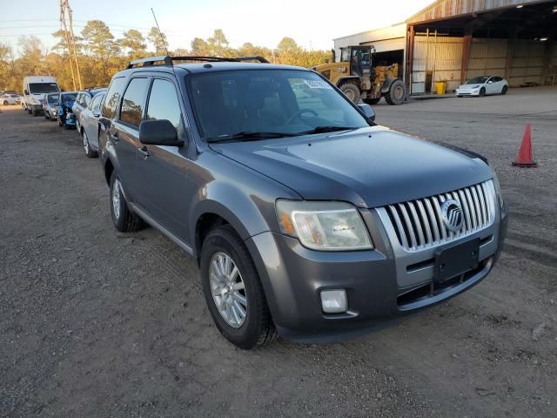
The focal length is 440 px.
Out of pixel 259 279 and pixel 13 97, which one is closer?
pixel 259 279

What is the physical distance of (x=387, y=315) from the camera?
2387mm

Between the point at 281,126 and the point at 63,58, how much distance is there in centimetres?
7619

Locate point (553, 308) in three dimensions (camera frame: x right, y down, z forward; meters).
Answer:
(2.03, 0.73, 3.24)

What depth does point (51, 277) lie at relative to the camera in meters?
4.25

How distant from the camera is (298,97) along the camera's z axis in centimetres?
391

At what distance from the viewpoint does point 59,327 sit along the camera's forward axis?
10.9 ft

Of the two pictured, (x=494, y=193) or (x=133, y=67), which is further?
(x=133, y=67)

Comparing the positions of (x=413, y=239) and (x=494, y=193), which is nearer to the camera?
(x=413, y=239)

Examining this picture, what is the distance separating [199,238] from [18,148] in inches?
538

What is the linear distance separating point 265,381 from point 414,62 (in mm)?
36413

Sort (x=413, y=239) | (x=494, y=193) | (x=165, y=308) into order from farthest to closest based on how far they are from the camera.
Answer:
(x=165, y=308) → (x=494, y=193) → (x=413, y=239)

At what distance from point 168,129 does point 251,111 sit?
2.30ft

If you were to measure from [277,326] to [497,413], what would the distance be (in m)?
1.24

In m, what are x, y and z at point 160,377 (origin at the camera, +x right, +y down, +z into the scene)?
(-0.73, 1.04, 2.72)

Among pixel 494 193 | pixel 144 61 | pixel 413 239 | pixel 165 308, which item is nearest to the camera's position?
pixel 413 239

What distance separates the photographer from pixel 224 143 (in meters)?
3.19

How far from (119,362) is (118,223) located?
278 centimetres

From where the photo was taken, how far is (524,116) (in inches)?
661

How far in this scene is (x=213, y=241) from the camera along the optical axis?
2.89m

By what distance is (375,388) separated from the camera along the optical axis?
253 cm

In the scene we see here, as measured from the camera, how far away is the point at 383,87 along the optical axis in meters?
26.4

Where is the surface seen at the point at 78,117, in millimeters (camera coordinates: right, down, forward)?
(-6133, -2793, 13492)
